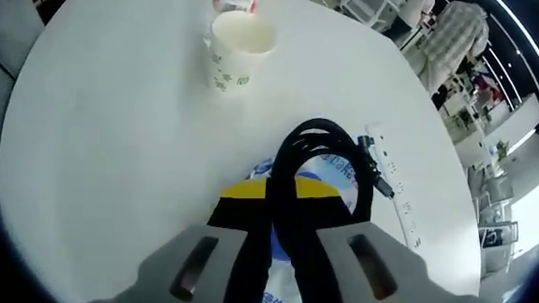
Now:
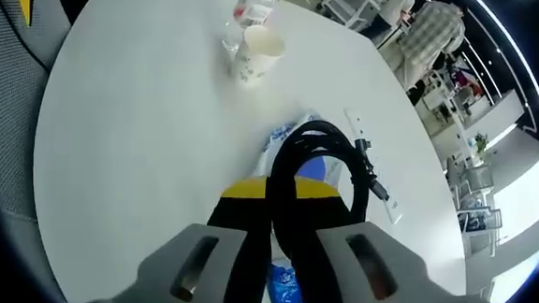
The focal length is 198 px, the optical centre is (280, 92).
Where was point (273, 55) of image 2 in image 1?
[259, 52]
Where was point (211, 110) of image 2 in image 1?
[171, 130]
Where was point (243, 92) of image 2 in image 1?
[224, 103]
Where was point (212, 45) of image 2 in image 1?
[190, 43]
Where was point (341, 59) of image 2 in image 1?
[361, 61]
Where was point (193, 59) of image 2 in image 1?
[161, 61]
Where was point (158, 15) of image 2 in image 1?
[133, 10]
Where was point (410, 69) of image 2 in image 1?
[434, 73]
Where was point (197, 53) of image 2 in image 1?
[168, 53]
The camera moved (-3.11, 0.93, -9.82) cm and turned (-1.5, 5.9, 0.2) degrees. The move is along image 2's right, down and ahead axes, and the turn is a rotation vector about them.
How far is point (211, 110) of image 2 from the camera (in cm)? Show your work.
In image 1: (171, 130)
Lens distortion: too large to triangulate
Depth by eye ≈ 26.2 cm
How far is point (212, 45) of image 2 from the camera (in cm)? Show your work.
In image 1: (190, 43)
Lens distortion: too large to triangulate
Depth by eye ≈ 33.8 cm
